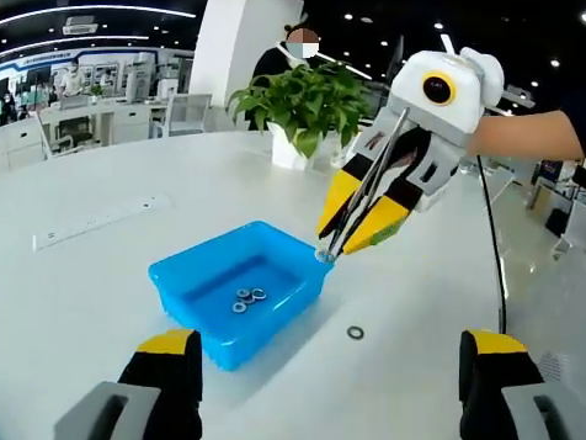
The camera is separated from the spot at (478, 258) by 43.3 cm.
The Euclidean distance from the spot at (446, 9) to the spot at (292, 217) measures 378.9 cm.
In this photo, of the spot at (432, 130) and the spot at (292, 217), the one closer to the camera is the spot at (432, 130).
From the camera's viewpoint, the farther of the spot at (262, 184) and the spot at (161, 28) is the spot at (161, 28).
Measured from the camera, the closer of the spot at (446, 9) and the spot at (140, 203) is the spot at (140, 203).
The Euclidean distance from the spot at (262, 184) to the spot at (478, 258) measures 51.8 cm.
